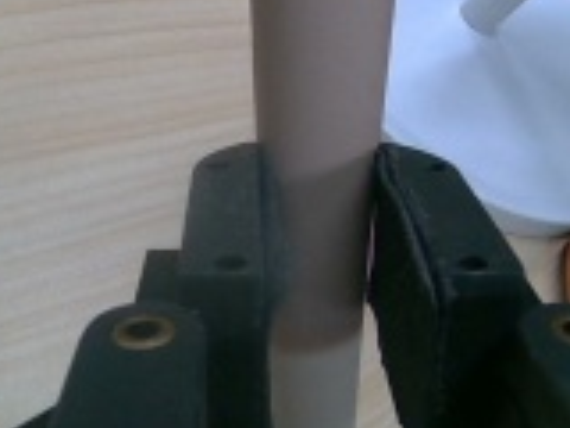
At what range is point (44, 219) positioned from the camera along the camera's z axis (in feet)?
0.683

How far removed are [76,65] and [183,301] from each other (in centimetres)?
17.9

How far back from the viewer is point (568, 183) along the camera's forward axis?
319 mm

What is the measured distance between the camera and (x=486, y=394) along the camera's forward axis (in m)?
0.080

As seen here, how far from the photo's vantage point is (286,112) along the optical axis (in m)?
0.089

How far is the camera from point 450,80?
313mm

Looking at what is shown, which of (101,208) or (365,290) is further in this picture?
(101,208)

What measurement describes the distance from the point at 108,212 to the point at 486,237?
0.153 metres

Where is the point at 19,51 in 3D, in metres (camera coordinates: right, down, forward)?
(-0.081, -0.050, 0.229)

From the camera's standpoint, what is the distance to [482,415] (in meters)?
0.081

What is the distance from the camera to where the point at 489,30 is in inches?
13.41

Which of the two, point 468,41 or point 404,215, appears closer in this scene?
point 404,215

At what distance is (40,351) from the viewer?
192mm

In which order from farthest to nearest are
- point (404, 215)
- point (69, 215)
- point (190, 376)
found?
point (69, 215) → point (404, 215) → point (190, 376)

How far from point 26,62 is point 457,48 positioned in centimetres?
18.3

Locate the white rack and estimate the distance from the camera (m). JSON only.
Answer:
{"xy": [532, 90], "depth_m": 0.340}

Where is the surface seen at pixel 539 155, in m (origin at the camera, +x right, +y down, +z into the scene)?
(0.104, -0.024, 0.320)

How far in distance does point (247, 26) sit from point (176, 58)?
0.124 feet
